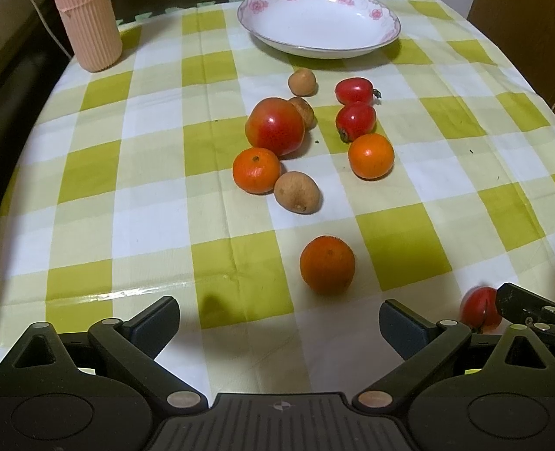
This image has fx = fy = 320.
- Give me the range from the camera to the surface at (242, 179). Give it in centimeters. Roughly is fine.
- It's 21 centimeters away.
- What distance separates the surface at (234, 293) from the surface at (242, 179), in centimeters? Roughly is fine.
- Straight line: 7 centimeters.
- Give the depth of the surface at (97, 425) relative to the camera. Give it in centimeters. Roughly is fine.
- It's about 5 centimeters away.
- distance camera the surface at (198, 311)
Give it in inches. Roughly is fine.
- Roughly 7 inches from the viewpoint.
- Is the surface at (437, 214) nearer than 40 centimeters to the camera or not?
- Yep
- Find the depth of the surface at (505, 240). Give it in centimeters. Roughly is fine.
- 21 centimeters, roughly.
